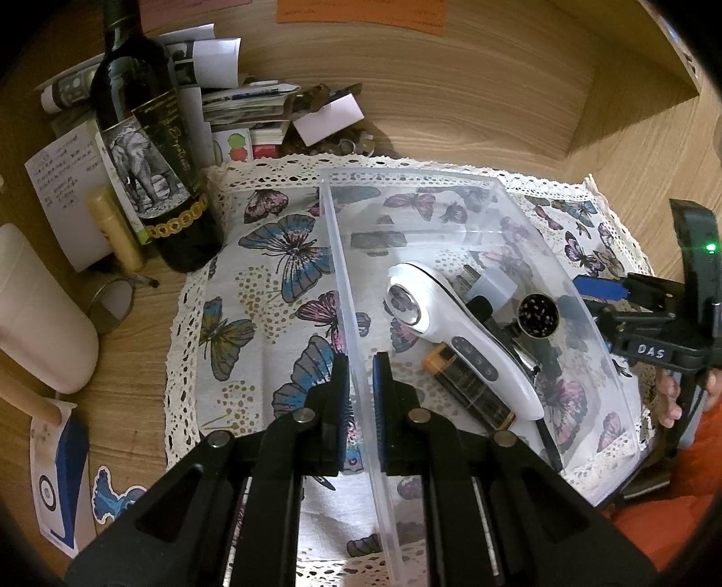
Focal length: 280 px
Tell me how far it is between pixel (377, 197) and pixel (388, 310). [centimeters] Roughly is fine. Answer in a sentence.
Pixel (377, 197) and pixel (388, 310) sit about 9 cm from each other.

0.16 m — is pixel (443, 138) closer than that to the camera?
no

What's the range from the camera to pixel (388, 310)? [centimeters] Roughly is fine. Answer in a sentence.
Along the camera's viewing axis, pixel (388, 310) is 21 cm out.

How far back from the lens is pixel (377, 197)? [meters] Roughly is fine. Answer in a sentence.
Pixel (377, 197) lies at roughly 0.22 m from the camera.

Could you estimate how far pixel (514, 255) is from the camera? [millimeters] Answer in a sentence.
In this image, the depth of pixel (514, 255) is roughly 205 mm.

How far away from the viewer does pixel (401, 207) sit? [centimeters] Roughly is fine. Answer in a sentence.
The estimated depth of pixel (401, 207) from the camera is 23 cm.

